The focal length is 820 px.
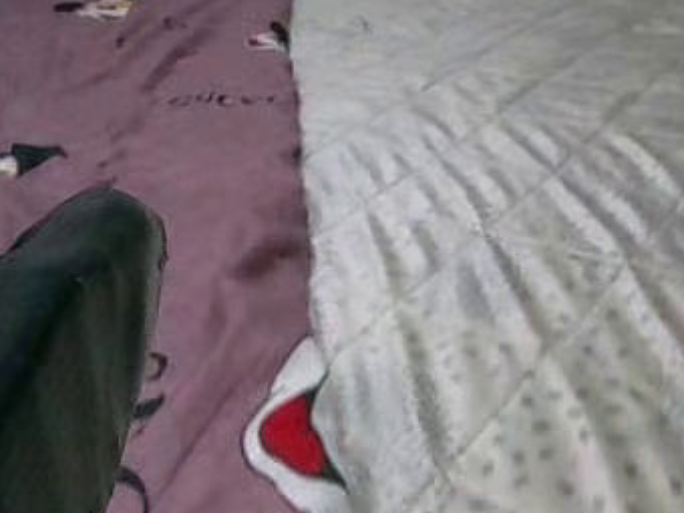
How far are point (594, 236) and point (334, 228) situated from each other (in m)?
0.176

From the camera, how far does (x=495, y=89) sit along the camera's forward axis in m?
0.776

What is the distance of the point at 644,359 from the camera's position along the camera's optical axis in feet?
1.388

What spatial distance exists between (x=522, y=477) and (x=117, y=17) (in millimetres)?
853

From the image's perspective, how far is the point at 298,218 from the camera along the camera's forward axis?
0.554m

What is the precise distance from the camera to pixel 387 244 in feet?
1.802

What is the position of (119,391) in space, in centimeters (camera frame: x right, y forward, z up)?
(-2.3, 8.7, -1.4)

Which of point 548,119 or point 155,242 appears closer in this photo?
point 155,242

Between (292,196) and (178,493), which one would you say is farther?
(292,196)

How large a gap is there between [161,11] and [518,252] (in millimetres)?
670

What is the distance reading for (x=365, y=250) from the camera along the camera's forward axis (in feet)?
1.787

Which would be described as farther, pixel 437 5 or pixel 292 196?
pixel 437 5

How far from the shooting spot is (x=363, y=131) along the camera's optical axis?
2.351ft

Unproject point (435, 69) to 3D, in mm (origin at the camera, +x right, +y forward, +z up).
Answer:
(97, 838, 195)

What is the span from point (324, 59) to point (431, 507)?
25.27 inches

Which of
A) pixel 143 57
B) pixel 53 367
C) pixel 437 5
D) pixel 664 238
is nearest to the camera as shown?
pixel 53 367

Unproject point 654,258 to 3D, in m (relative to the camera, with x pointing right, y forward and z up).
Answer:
(0.193, 0.501, -0.001)

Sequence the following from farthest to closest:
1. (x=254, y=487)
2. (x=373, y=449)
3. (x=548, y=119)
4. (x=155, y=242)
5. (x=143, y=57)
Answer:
(x=143, y=57) > (x=548, y=119) > (x=373, y=449) > (x=254, y=487) > (x=155, y=242)

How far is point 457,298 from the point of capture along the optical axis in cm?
48.6

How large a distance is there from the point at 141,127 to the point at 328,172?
0.180 meters

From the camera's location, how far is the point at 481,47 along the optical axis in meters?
0.888

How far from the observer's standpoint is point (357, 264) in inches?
20.90

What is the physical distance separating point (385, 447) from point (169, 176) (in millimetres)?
312
